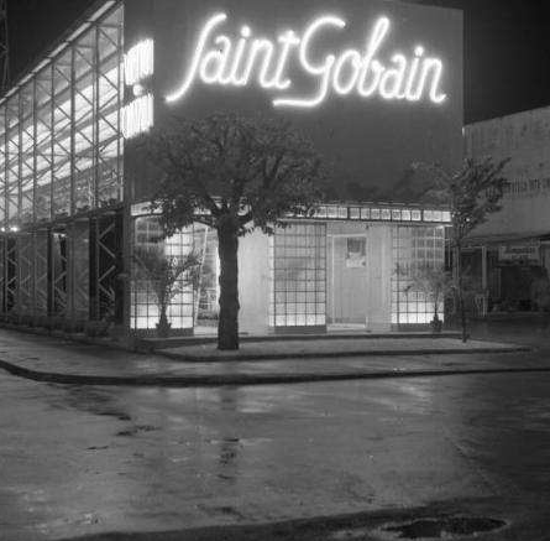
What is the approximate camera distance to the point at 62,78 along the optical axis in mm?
39815

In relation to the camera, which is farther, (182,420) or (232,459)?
(182,420)

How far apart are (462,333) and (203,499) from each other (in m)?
21.4

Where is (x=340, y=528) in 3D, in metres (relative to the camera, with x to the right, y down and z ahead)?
(0.52, 2.03, 7.98)

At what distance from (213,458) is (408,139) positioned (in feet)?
78.0

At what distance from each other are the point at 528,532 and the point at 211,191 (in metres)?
18.9

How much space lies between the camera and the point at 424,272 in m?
31.6

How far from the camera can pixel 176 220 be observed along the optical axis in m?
24.9

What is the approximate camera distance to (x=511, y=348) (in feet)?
88.6

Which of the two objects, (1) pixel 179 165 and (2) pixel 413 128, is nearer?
(1) pixel 179 165

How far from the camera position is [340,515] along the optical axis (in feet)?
27.5

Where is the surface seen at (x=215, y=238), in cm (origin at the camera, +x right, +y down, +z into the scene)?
(-201, -109, 3398)

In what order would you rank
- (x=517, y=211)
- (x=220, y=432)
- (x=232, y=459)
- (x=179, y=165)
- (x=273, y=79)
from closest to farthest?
(x=232, y=459) < (x=220, y=432) < (x=179, y=165) < (x=273, y=79) < (x=517, y=211)

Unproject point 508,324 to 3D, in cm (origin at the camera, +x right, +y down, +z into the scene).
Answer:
(943, 219, 4088)

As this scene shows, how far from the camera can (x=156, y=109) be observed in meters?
28.6

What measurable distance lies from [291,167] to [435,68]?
11.2m

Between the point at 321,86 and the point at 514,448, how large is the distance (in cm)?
2124

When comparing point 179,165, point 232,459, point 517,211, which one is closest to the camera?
point 232,459

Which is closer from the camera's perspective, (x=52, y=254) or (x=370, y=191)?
(x=370, y=191)

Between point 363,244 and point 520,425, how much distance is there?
20.8m

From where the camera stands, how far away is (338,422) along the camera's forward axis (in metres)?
14.0

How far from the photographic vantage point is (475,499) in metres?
9.04

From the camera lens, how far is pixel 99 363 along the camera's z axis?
23.1 meters
